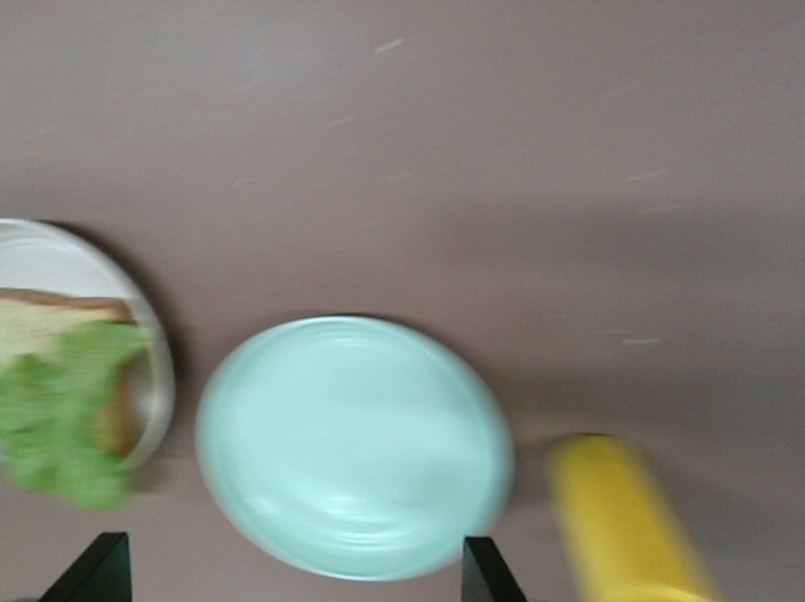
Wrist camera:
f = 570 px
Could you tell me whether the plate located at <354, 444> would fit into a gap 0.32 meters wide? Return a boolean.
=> True
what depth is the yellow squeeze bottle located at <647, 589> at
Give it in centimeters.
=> 24.1 centimeters.
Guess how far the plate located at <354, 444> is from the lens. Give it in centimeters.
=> 39.4 centimeters.
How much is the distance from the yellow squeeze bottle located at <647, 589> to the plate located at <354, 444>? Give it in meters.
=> 0.199 meters.
